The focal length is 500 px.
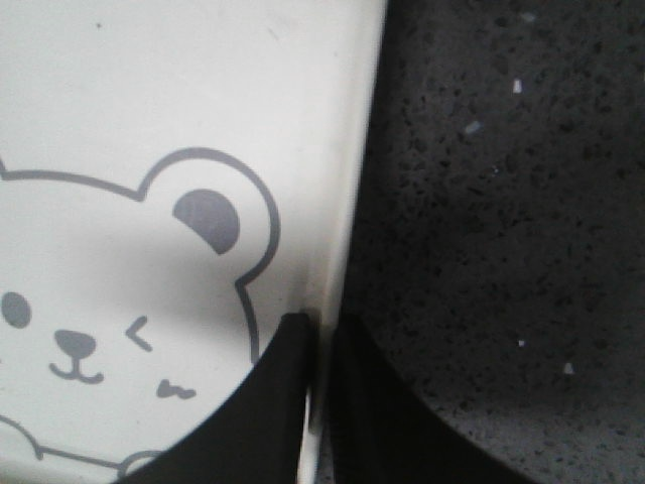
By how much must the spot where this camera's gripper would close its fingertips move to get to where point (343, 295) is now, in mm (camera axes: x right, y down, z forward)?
(5, -12, 7)

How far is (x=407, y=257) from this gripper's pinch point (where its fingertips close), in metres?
0.030

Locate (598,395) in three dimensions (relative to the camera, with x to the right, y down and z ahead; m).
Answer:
(0.069, 0.043, 0.126)

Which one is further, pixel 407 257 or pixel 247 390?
pixel 407 257

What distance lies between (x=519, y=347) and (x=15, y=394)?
143mm

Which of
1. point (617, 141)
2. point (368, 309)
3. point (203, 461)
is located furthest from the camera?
point (368, 309)

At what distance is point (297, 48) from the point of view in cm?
11.1

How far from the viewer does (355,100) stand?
0.368 ft

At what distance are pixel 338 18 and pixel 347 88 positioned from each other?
0.047ft

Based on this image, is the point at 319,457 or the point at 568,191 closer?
the point at 568,191

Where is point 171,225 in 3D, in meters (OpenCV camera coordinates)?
(-0.038, 0.000, 0.127)

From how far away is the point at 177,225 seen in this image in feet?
0.416

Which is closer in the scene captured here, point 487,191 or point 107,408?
point 487,191

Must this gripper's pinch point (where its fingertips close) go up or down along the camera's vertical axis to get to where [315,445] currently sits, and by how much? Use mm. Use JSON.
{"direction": "down", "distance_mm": 31}

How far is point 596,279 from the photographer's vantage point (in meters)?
0.117

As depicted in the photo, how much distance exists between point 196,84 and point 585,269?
0.099 meters

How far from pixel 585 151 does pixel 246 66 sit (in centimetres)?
7.6

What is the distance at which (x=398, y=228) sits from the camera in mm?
120

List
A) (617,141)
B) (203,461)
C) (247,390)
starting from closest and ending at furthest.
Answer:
(203,461), (247,390), (617,141)

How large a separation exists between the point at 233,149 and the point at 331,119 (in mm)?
25

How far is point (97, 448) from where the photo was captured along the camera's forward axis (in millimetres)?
151

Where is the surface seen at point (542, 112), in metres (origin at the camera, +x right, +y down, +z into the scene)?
(0.047, -0.024, 0.107)

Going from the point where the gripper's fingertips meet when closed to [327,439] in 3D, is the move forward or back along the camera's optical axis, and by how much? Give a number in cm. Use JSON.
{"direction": "forward", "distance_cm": 2.1}

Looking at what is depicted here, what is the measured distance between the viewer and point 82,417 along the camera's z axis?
14.8cm

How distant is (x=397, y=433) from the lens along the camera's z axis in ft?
0.230

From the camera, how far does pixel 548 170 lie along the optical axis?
111 millimetres
